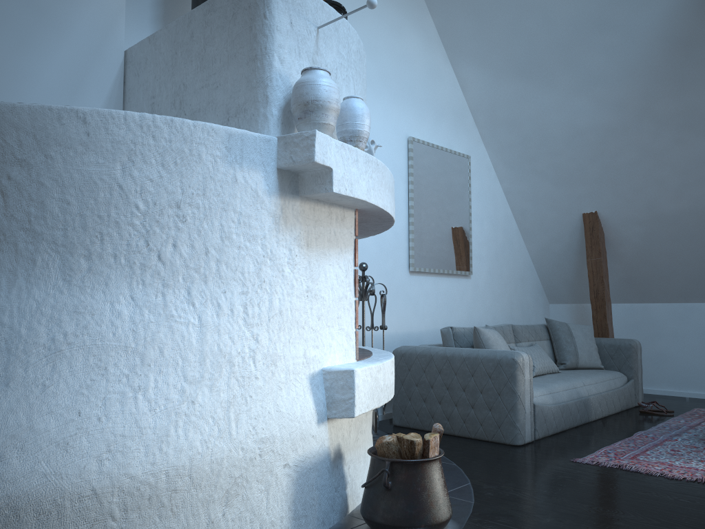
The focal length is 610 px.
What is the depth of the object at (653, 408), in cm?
520.2
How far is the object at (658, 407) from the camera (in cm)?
533.9
